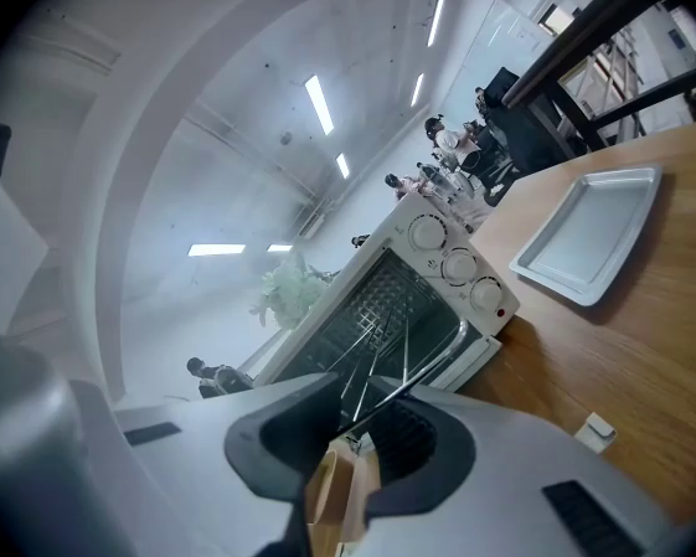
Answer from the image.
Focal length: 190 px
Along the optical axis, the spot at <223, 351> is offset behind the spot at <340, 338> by 2.33 meters.
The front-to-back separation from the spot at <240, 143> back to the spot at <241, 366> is 0.74 meters.
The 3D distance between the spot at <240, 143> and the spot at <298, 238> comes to 3.42 meters.
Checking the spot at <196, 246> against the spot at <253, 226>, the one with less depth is the spot at <196, 246>.
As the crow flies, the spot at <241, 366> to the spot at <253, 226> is 2.86 meters.
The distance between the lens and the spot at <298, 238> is 5.52 meters.
